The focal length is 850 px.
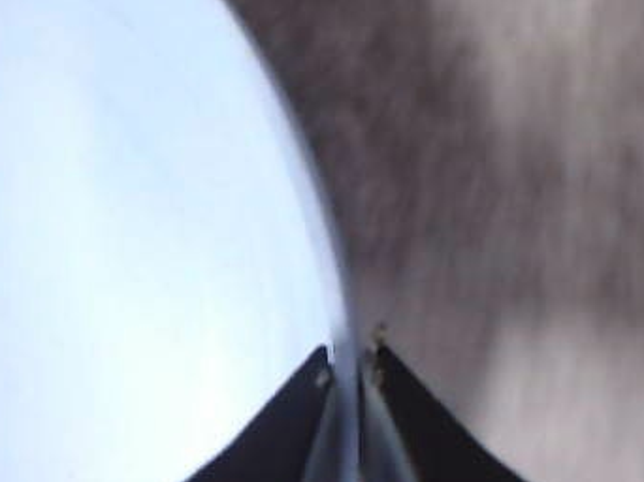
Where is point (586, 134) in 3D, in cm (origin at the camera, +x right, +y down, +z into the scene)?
(4.1, -1.7, 13.1)

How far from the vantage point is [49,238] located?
0.175 meters

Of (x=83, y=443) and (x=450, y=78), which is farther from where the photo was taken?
(x=83, y=443)

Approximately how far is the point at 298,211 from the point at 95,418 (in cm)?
6.8

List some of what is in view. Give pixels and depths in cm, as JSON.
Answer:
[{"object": "blue plate", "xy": [16, 189], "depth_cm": 17.6}]

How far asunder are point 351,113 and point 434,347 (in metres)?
0.045

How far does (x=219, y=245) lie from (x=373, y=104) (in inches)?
1.49

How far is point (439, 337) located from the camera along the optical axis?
15.3cm

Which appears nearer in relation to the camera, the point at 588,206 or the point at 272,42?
the point at 588,206

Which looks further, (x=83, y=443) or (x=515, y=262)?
(x=83, y=443)

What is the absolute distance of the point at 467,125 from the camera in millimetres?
141

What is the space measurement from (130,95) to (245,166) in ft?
0.089

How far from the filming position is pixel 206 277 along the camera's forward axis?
158mm

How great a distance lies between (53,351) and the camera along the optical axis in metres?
0.180

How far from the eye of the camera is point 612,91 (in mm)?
127

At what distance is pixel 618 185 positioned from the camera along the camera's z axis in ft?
0.426

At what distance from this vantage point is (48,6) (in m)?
0.159

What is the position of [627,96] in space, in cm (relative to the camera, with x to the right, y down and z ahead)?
(4.6, -2.2, 12.6)
